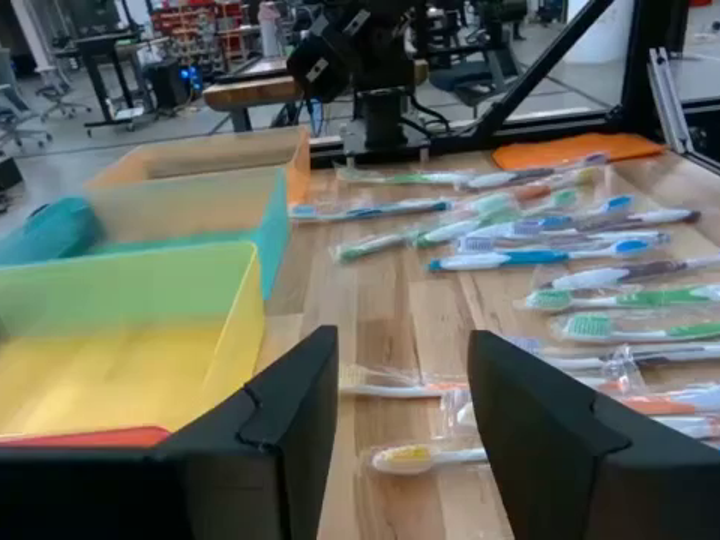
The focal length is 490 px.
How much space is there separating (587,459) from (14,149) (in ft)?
15.390

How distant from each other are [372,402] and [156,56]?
4.341 m

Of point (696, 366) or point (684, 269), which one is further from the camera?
point (684, 269)

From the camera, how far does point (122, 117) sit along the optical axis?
13.230 ft

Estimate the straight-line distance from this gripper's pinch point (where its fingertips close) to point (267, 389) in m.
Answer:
0.043

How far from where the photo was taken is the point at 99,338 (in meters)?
0.422

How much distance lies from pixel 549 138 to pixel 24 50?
514.1 centimetres

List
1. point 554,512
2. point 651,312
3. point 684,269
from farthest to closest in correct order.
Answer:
point 684,269, point 651,312, point 554,512

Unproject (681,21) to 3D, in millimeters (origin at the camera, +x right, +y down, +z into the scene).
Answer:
(446, -344, 667)

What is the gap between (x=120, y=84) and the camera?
4.063 meters

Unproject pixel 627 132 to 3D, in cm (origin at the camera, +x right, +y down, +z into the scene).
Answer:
(41.2, -21.1, 74.2)

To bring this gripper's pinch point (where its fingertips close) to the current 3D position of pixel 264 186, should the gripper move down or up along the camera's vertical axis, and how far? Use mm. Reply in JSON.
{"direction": "up", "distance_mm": 116}

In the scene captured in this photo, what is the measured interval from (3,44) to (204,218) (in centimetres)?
504.5

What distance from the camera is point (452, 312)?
39.8 centimetres

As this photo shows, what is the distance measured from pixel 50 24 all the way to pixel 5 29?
36.0 cm

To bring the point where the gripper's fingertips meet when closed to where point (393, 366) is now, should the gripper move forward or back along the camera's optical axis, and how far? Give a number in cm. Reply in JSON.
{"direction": "forward", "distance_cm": 24.2}

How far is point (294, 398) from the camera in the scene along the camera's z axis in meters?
0.072

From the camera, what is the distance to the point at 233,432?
0.202 ft

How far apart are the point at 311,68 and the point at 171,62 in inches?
156.78

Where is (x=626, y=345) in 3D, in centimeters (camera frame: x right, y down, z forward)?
(18.7, 5.3, 33.8)

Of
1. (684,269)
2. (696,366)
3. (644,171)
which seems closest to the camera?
(696,366)

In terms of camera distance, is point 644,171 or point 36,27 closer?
point 644,171

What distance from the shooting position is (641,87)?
0.711 m

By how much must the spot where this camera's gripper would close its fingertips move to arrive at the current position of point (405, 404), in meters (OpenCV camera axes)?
(0.020, 0.069, 0.212)

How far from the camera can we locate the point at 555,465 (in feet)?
0.224

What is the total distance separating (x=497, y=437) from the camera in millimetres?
88
